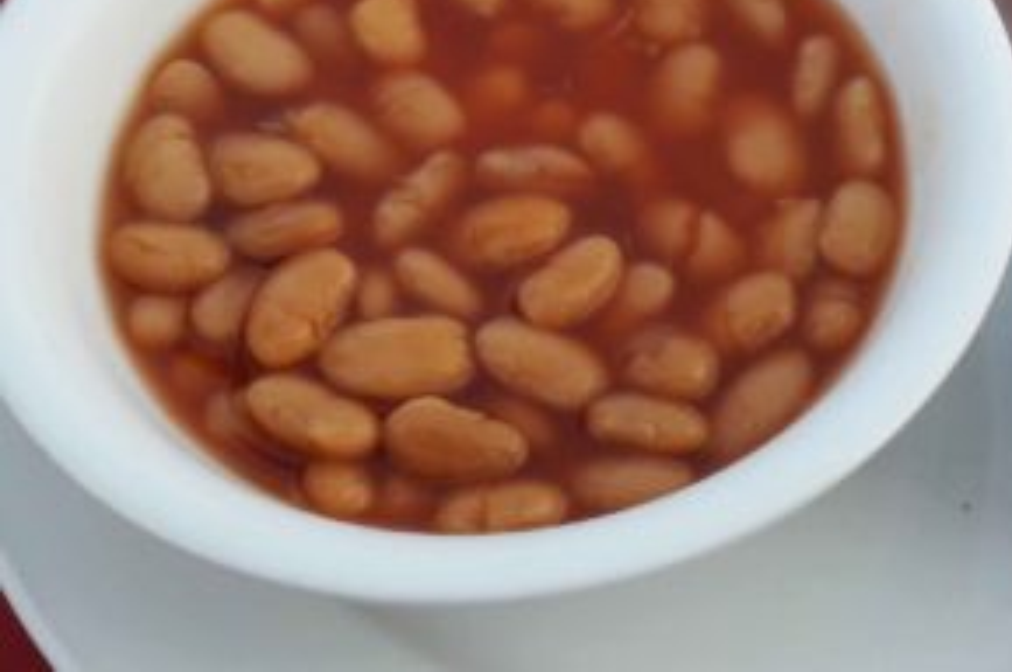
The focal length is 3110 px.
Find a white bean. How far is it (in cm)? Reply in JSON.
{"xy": [397, 358], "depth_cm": 46.4}
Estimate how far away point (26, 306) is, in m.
0.454
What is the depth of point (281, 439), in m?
0.458
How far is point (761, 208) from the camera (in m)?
0.486
